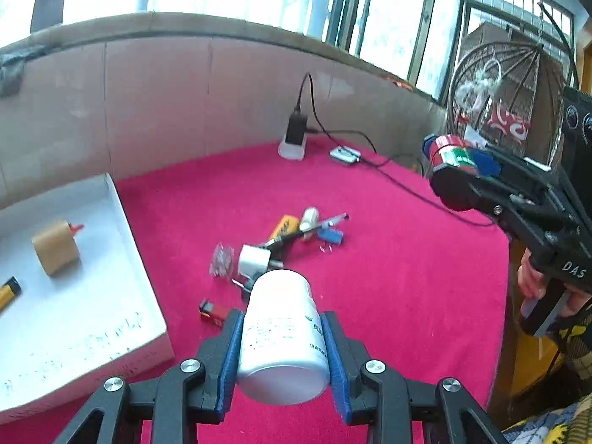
The true width of the white bottle @ x=283, y=367 is 31 mm.
